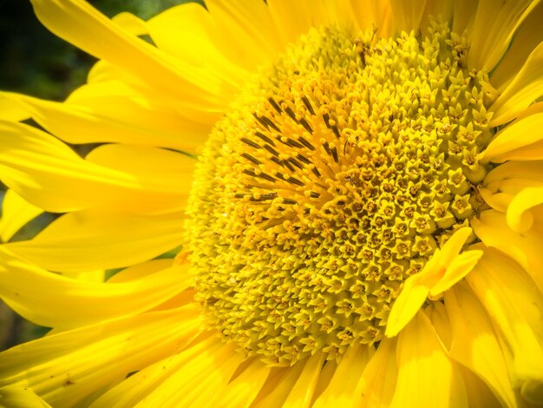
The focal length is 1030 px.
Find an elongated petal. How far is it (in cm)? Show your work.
Pixel: (114, 117)
Endpoints: (3, 95), (208, 131)
Span in pixels = sqrt((208 - 3)**2 + (131 - 95)**2) = 208 px
Real span ~ 6.1 cm
Depth = focal length * real span / span in pixels = 1030 * 6.1 / 208 = 30.2 cm
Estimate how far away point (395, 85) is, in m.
0.260
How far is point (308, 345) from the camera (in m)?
0.260
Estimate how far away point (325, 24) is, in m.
0.282
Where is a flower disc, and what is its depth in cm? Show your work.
Pixel: (335, 188)
Endpoints: (228, 337), (447, 27)
Span in pixels = sqrt((447 - 228)**2 + (337 - 27)**2) = 380 px
Real span ~ 9.5 cm
Depth = focal length * real span / span in pixels = 1030 * 9.5 / 380 = 25.8 cm
